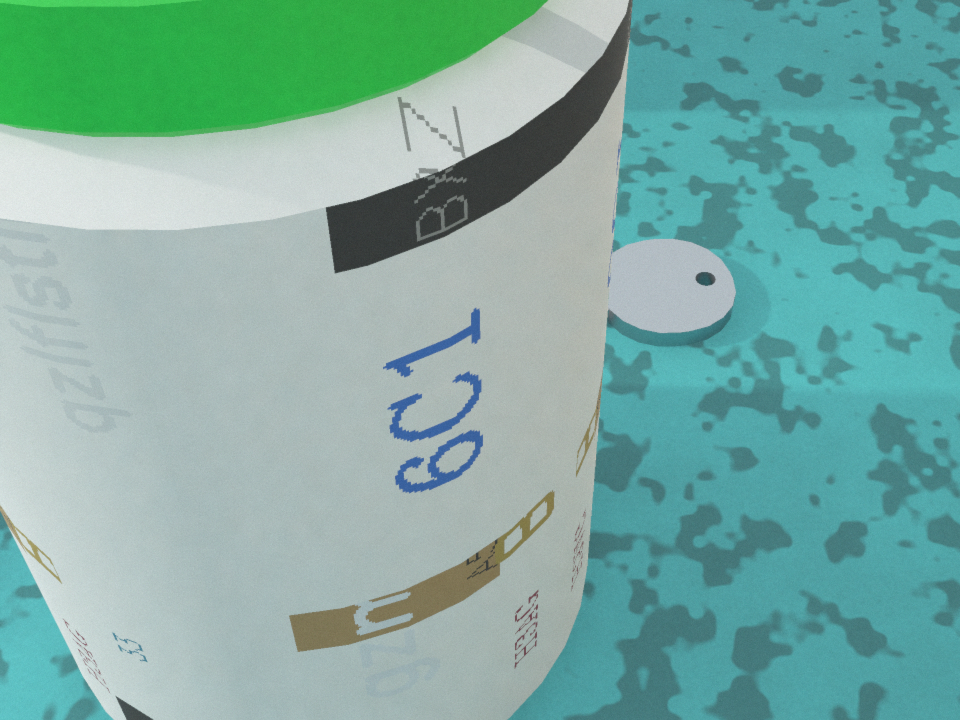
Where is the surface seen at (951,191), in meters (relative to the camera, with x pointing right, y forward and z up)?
(0.101, 0.273, 0.036)

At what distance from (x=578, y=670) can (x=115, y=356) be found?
0.11 metres

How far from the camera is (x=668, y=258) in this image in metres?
0.26

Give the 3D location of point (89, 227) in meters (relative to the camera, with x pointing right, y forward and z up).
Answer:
(-0.031, 0.101, 0.011)

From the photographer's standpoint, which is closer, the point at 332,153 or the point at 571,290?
the point at 332,153

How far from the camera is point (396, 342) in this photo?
0.12 meters

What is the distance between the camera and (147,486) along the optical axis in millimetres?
127

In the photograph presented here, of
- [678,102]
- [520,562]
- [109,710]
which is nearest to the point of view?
[520,562]

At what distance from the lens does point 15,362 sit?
0.386 feet

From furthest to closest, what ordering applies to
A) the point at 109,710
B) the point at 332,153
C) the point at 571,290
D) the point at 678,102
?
the point at 678,102 > the point at 109,710 > the point at 571,290 > the point at 332,153

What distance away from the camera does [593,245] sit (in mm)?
135

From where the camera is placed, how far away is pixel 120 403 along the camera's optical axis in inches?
4.62

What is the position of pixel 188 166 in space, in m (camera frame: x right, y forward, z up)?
(-0.023, 0.101, 0.015)

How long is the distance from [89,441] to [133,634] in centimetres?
3.9

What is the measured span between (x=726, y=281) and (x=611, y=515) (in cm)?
5.9

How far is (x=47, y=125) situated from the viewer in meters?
0.10

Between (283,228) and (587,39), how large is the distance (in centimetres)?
3.4

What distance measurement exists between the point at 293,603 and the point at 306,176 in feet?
0.19

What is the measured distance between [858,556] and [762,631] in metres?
0.02

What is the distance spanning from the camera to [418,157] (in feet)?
0.34

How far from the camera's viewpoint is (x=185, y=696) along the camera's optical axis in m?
0.16

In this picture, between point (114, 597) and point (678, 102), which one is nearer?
point (114, 597)
